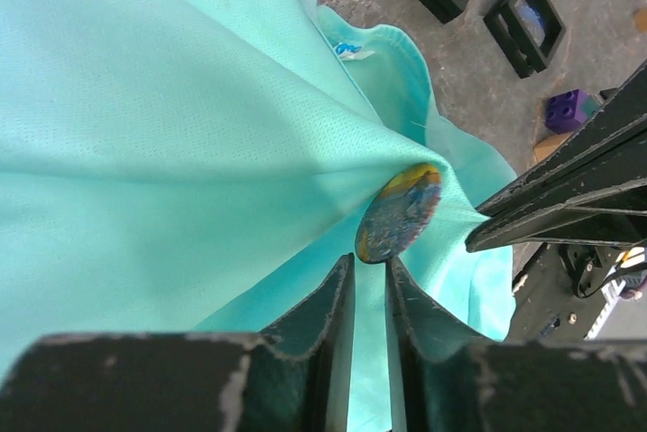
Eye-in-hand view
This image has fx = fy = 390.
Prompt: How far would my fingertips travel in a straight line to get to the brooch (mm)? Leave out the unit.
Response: 24

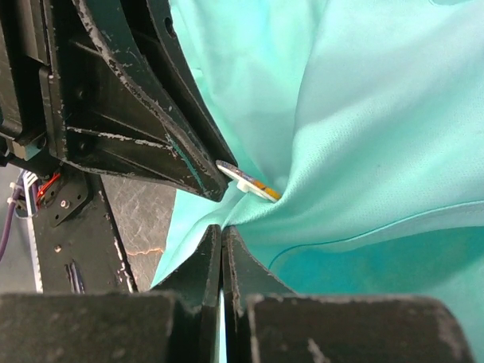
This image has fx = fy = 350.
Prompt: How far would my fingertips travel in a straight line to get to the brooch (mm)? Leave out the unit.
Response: 25

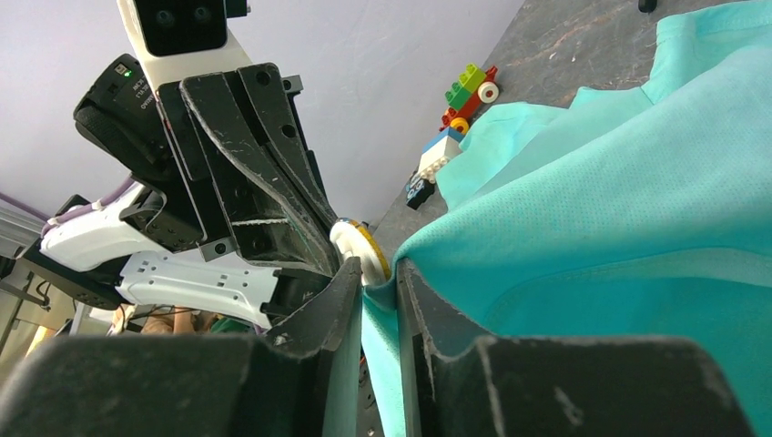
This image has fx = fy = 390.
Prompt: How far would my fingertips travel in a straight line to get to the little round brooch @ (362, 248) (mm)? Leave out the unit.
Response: 9

